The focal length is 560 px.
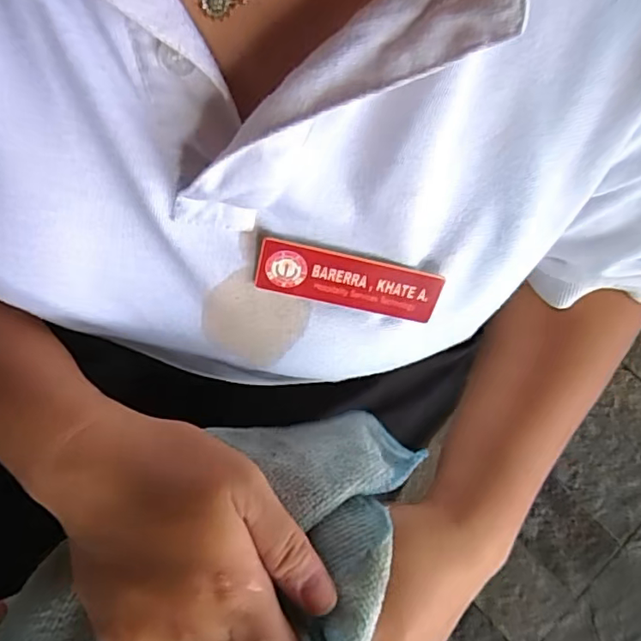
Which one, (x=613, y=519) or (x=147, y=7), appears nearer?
(x=147, y=7)

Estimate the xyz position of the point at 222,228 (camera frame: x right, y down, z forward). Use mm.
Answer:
(-35, -33, 201)

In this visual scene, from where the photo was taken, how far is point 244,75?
175 millimetres

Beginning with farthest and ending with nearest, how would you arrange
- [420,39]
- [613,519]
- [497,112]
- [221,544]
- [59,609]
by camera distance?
[613,519] → [59,609] → [221,544] → [497,112] → [420,39]

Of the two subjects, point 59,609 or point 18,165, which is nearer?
point 18,165

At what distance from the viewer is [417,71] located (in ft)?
0.465

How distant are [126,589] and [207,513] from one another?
0.126ft

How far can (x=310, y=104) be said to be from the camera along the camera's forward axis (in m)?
0.152

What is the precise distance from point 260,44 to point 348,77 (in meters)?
0.038

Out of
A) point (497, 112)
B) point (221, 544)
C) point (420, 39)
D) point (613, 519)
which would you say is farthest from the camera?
point (613, 519)

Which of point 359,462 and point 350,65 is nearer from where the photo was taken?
point 350,65

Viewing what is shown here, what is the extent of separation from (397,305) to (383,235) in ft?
0.099

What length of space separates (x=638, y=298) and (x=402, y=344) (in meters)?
0.159

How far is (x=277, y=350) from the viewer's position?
23.3 cm

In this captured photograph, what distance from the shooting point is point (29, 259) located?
205mm

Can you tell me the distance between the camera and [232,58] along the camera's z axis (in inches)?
6.77

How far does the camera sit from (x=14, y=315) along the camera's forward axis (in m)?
0.242

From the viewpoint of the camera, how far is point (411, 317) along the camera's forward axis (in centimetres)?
21.8

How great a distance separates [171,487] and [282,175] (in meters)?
0.119

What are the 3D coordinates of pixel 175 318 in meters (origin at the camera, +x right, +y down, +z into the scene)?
(-0.061, -0.001, 0.236)

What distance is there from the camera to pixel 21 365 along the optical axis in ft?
0.739

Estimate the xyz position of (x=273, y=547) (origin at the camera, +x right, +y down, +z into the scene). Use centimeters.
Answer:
(-1.7, 8.4, 20.8)

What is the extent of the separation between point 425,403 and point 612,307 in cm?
15.4
